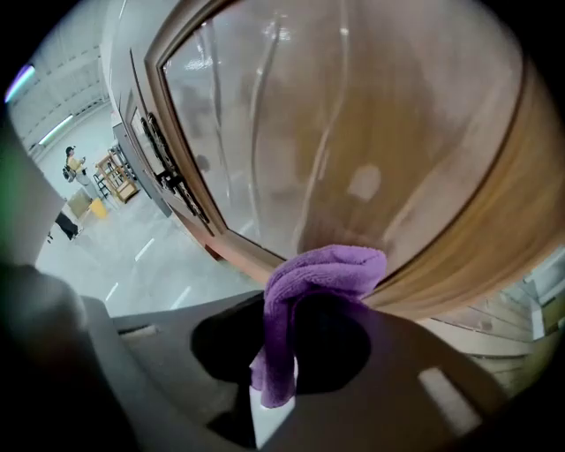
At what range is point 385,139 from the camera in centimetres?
4.0

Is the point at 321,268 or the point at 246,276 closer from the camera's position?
the point at 321,268

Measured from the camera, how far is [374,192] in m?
0.058

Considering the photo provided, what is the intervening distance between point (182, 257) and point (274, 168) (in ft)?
2.812

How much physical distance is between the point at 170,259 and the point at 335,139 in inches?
37.76

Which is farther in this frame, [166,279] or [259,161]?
[166,279]

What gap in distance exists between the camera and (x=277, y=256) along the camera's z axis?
0.464 ft

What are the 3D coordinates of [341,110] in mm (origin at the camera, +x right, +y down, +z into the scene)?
(21, -41, 37)

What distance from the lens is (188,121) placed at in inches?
2.67

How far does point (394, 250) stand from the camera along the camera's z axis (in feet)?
0.233

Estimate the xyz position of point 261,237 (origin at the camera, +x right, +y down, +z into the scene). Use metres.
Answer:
(-0.022, 0.012, 0.135)

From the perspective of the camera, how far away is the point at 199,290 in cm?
54.6

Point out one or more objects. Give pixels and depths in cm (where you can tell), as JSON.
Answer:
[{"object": "sink cabinet", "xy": [372, 150]}, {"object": "purple cloth", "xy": [327, 274], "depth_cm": 7.6}]

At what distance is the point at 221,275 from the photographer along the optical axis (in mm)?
596

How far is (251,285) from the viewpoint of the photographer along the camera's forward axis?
1.857 feet

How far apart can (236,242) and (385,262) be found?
166 millimetres

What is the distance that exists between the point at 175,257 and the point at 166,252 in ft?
0.322
